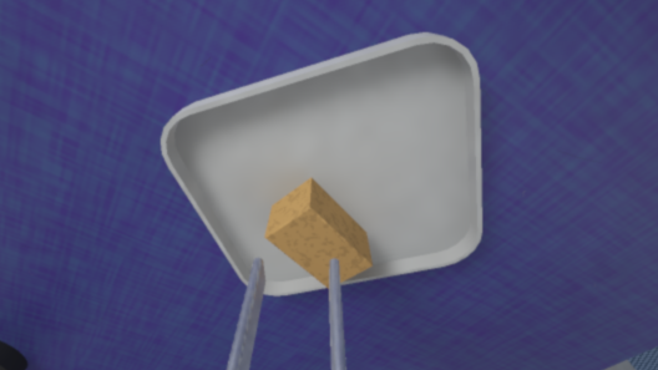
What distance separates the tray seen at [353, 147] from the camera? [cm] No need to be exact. The camera is 18 cm from the tray seen at [353, 147].
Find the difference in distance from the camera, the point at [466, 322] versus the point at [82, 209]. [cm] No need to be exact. About 8 cm.
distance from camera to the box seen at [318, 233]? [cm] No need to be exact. Around 17 cm.
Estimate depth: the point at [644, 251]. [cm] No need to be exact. I'd say 24 cm.
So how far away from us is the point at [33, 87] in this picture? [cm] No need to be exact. 16 cm or so.
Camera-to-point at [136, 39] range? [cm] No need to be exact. The camera is 15 cm from the point at [136, 39].
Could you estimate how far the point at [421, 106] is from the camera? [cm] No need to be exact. About 17 cm.
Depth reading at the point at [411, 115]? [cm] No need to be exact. Roughly 17 cm from the viewpoint.
